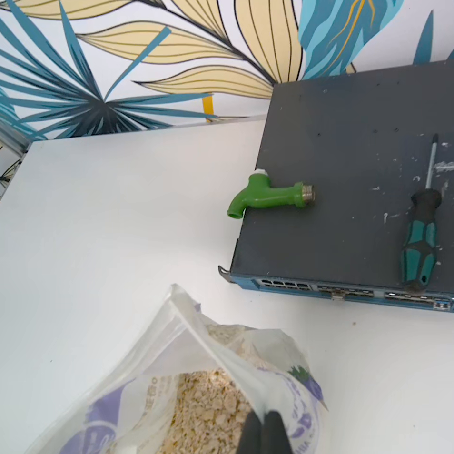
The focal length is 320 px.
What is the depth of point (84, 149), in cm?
65.2
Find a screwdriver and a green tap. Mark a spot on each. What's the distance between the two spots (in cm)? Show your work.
Screwdriver: pixel (417, 259), depth ≈ 28.4 cm
Green tap: pixel (258, 196), depth ≈ 38.1 cm
Difference in the image plane ≈ 15.7 cm
Depth difference = 38.1 - 28.4 = 9.7 cm
Straight-line distance = √(difference in the image plane² + depth difference²) = √(15.7² + 9.7²) = 18.5 cm
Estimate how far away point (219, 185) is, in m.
0.495
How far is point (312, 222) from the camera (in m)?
0.365
